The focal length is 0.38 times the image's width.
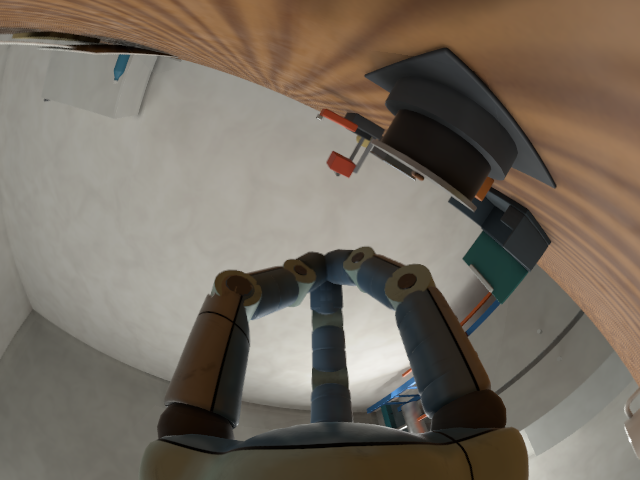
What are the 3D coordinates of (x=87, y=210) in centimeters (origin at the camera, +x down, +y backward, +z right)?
(-27.6, -154.1, -217.8)

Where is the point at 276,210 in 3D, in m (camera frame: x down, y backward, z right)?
(-0.221, -1.803, -0.326)

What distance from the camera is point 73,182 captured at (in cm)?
137.9

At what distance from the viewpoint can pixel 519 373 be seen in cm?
136.2

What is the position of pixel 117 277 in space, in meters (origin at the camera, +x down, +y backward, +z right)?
(0.398, -1.947, -2.147)

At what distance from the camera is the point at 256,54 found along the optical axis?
25.1 centimetres

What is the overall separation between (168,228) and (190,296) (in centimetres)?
76.4

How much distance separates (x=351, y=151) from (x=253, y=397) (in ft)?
13.00

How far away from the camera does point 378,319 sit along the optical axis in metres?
2.59

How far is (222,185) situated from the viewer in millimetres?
1651

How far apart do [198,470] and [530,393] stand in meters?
2.36

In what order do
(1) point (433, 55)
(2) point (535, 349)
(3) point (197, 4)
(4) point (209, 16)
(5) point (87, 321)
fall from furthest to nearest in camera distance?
(5) point (87, 321)
(2) point (535, 349)
(4) point (209, 16)
(3) point (197, 4)
(1) point (433, 55)

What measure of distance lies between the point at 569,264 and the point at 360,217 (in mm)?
1677

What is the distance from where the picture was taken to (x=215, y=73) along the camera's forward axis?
124.0 cm

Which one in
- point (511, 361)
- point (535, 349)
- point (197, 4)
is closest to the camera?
point (197, 4)

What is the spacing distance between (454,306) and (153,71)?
382.5 cm

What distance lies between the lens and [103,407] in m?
1.99

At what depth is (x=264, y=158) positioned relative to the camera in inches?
62.71

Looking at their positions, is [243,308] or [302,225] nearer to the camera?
[243,308]

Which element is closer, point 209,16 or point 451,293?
point 209,16

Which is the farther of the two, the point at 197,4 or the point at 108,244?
the point at 108,244

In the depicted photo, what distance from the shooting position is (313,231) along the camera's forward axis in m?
1.93

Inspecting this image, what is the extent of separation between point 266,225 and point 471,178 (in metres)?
1.82
